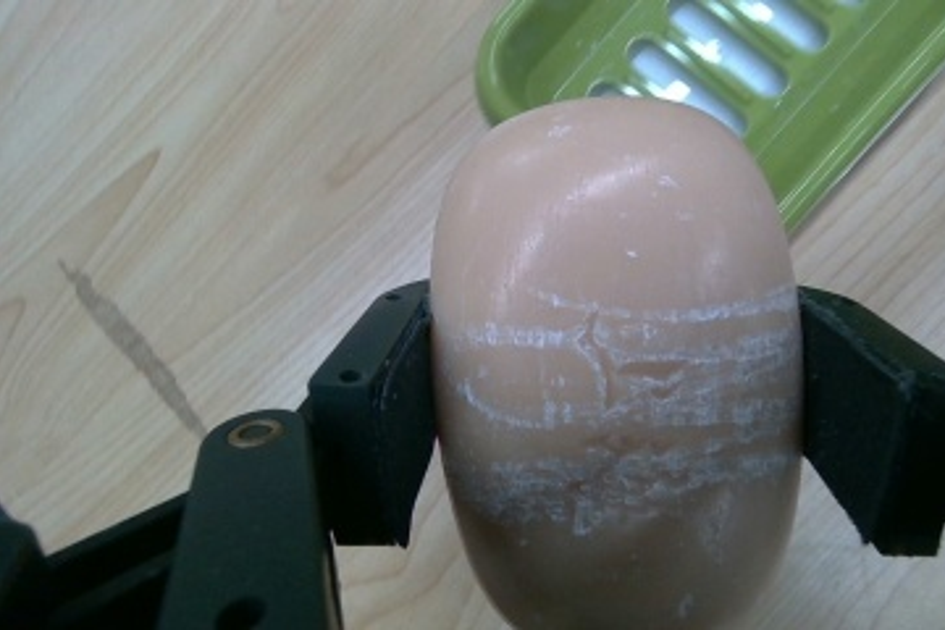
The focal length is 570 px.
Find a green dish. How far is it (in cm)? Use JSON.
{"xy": [807, 72], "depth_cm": 16.1}
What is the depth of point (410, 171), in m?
0.18
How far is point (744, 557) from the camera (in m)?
0.08
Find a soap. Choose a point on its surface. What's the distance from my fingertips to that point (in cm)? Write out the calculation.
Where the fingertips would meet: pixel (602, 353), depth ≈ 11.4 cm
Soap: pixel (618, 329), depth ≈ 6.7 cm
Forward = object depth − fingertip depth = 6.7 − 11.4 = -4.7 cm
Right of the fingertips ≈ -0.2 cm
Down from the fingertips ≈ -0.6 cm
Total distance = √(forward² + right² + down²) = √((-4.7)² + (-0.2)² + (-0.6)²) = 4.7 cm
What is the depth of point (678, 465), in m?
0.07
